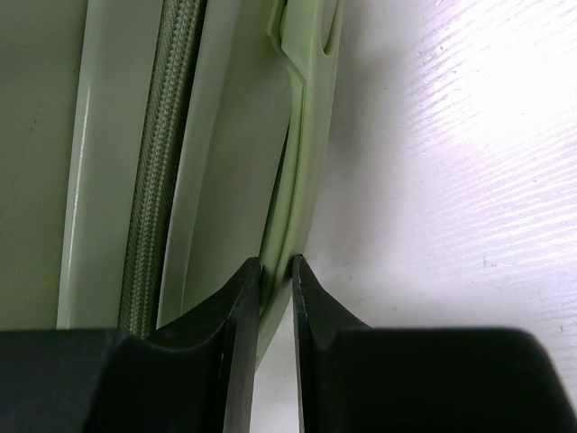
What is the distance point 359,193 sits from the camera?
8.00 inches

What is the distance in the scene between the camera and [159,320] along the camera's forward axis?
0.399 ft

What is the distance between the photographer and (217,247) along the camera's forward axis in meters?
0.134

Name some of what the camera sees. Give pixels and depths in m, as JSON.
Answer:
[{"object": "thin green flange", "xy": [305, 153], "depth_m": 0.132}]

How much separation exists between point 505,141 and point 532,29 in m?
0.049

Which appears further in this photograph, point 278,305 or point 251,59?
point 278,305

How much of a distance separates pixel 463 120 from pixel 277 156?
9.8cm

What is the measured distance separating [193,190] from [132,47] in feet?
0.150

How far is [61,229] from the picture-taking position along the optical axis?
108mm

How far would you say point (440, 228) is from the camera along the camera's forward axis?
0.183 metres

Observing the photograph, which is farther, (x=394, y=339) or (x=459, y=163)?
(x=459, y=163)

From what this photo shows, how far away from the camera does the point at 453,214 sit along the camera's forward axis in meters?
0.179

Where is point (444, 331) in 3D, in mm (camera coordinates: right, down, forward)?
(15, 11, 34)

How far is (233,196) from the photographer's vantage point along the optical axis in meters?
0.136

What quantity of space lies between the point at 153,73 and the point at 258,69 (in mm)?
37

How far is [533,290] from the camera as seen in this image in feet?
0.538

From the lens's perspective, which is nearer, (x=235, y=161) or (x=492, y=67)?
(x=235, y=161)

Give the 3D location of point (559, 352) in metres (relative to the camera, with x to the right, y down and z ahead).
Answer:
(0.123, 0.061, 0.161)
